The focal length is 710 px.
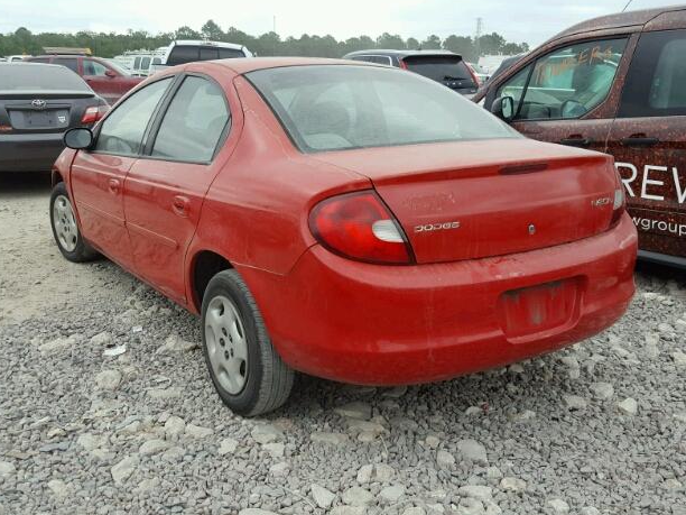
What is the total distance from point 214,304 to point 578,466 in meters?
1.54

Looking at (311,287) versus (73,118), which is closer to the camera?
(311,287)

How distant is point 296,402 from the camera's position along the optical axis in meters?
3.03

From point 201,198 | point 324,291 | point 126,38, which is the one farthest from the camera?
point 126,38

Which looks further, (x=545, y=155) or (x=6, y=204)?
(x=6, y=204)

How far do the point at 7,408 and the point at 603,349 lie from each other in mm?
2783

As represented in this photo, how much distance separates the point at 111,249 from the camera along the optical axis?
4094 mm

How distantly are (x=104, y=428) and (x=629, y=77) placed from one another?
363 centimetres

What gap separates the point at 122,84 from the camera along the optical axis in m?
17.0

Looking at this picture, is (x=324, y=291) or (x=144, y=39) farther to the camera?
(x=144, y=39)

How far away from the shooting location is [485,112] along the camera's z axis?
3464 mm

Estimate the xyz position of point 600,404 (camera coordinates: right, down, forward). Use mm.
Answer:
(1092, 623, 3030)

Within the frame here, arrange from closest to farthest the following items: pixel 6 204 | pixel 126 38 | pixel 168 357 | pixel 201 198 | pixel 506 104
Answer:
pixel 201 198
pixel 168 357
pixel 506 104
pixel 6 204
pixel 126 38

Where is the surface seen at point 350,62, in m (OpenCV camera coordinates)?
(0.04, -0.98, 3.60)

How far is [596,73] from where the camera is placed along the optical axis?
4.74m

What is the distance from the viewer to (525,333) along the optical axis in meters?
2.53

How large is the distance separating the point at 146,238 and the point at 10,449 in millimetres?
1167

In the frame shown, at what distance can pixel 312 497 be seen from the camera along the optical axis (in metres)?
2.42

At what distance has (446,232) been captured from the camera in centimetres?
237

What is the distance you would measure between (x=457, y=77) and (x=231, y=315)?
10100 millimetres

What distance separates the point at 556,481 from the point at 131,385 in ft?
6.11

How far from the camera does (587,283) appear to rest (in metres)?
2.66

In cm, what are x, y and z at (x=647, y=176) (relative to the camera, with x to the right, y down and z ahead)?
(181, -48, 424)
